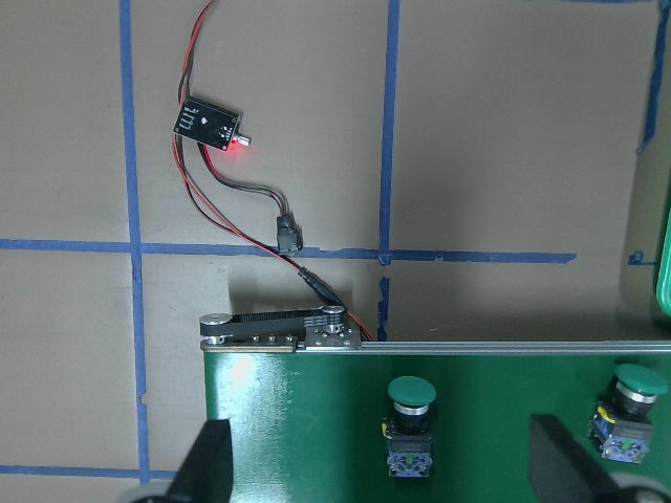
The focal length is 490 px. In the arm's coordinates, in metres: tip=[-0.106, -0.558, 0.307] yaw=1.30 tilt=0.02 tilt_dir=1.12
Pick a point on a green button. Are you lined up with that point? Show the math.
Green button: at (409, 390)
Spot straight below the gripper: (348, 274)
Offset right in the image ≈ 0.048 m
Offset up in the image ≈ -0.086 m
Image right, in the arm's axes = (cos(yaw), sin(yaw)) = (cos(1.30), sin(1.30)) = (0.267, 0.964)
Image up, in the arm's axes = (-sin(yaw), cos(yaw)) = (-0.964, 0.267)
Move = offset right × image right + offset up × image up = 0.048 × (0.267, 0.964) + (-0.086) × (-0.964, 0.267) = (0.096, 0.023) m
Target = tip + move = (-0.106, -0.558) + (0.096, 0.023) = (-0.010, -0.535) m
Length of the move = √(0.096² + 0.023²) = 0.099 m
Lined up (within 0.02 m)? 0.099 ≥ 0.02, so no
